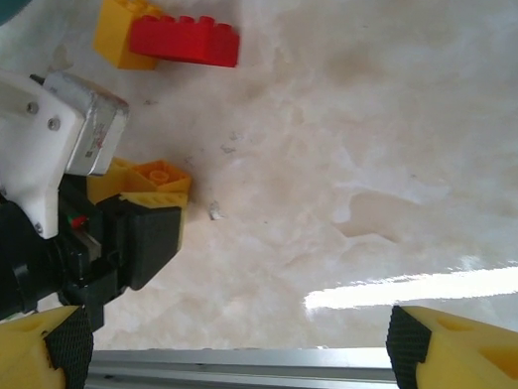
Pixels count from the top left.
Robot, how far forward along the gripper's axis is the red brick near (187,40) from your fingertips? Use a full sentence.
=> The approach depth from the fingertips to the red brick near (187,40) is about 16.3 centimeters.
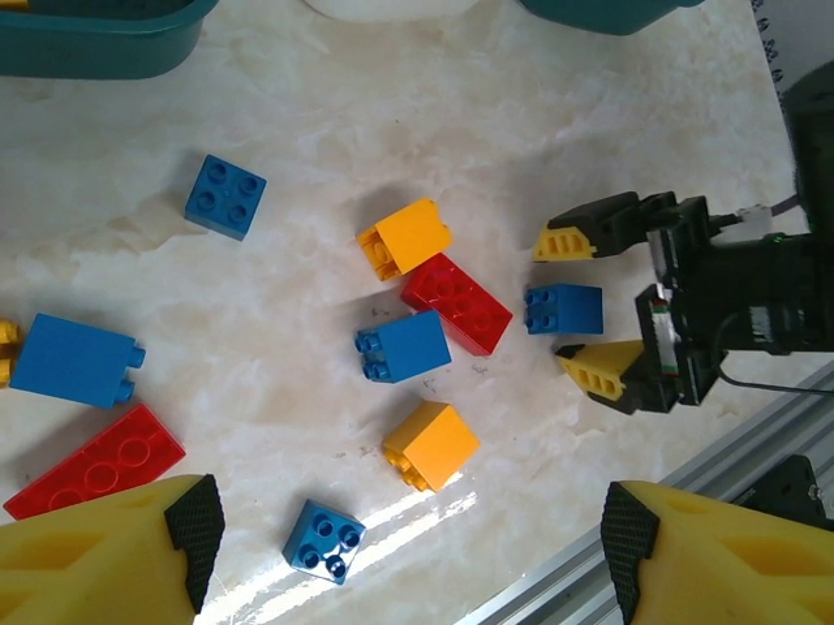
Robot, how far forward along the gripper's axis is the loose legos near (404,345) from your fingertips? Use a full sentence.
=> The approach depth from the fingertips to the loose legos near (404,345) is about 17.5 centimeters.
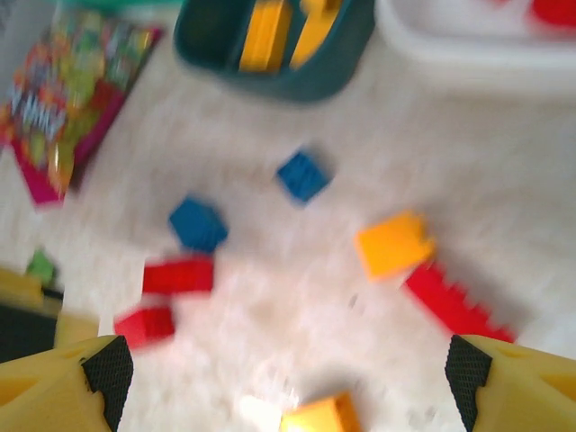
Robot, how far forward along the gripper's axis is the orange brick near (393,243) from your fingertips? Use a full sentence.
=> The approach depth from the fingertips to the orange brick near (393,243) is about 12.1 centimeters.
